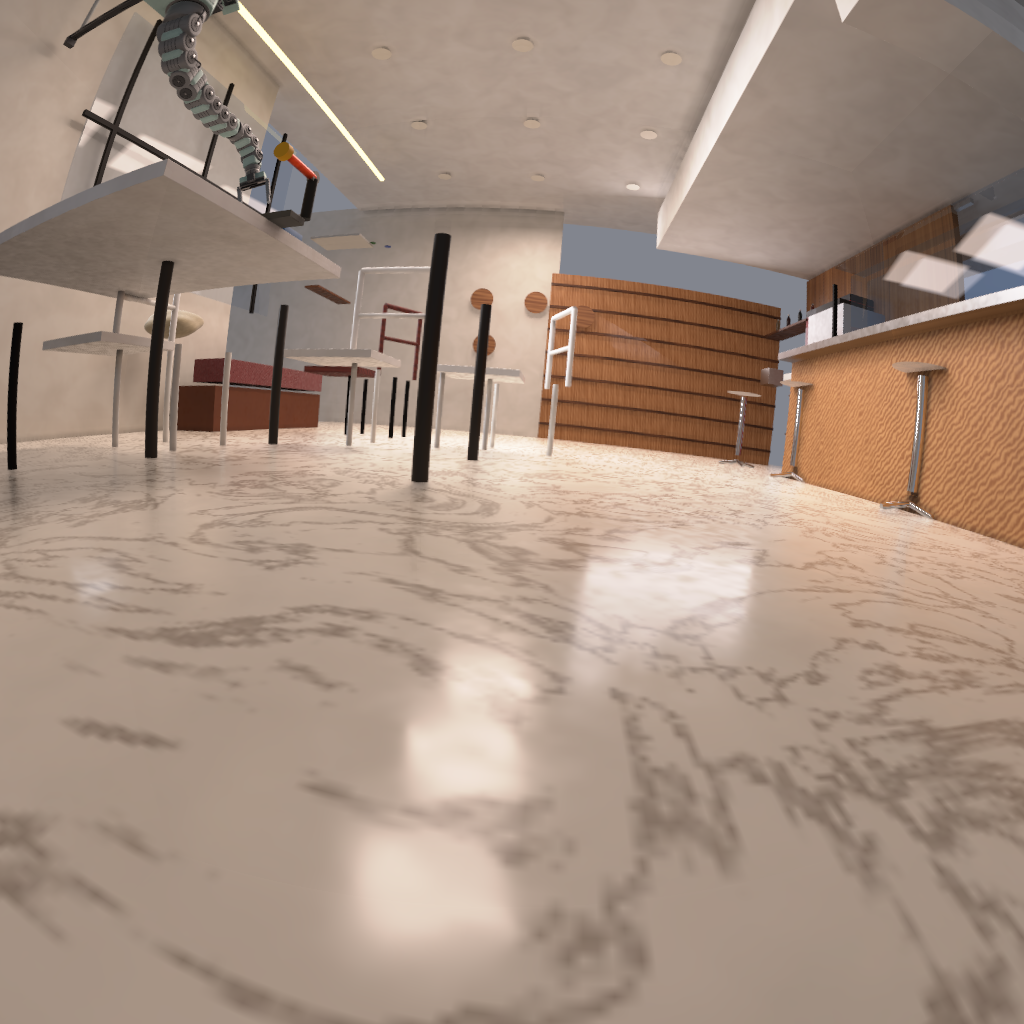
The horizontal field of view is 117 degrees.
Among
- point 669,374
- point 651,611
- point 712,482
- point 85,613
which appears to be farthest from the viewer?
point 669,374

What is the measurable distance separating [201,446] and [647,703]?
2.405 metres

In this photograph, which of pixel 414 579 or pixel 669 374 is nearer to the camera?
pixel 414 579

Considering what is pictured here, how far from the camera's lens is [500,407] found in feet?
23.922

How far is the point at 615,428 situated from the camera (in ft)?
23.551

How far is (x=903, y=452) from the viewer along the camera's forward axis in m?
2.329

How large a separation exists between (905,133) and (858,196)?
120.2 cm

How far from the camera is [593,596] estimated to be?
0.596 m

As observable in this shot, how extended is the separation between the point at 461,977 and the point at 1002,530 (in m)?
2.605

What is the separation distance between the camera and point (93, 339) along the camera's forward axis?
1.402m

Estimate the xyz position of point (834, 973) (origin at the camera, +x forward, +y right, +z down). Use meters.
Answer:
(0.114, 0.134, 0.192)

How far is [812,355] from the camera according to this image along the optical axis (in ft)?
11.314

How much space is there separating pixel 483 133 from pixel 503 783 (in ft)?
20.304

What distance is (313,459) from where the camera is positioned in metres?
1.844

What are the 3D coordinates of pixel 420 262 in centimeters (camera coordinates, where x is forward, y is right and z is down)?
(701.1, -140.8, -383.9)

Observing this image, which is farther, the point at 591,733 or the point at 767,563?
the point at 767,563

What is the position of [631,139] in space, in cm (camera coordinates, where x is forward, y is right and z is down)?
(436.6, 131.2, -409.1)

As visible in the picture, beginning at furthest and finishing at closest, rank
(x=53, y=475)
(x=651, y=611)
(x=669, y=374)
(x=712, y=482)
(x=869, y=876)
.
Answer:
(x=669, y=374)
(x=712, y=482)
(x=53, y=475)
(x=651, y=611)
(x=869, y=876)

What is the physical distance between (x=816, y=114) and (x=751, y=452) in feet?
17.354

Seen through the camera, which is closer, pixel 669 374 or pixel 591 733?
pixel 591 733

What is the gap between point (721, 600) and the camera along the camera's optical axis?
24.04 inches

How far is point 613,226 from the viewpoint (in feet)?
23.017

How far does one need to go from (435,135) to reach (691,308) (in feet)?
14.260
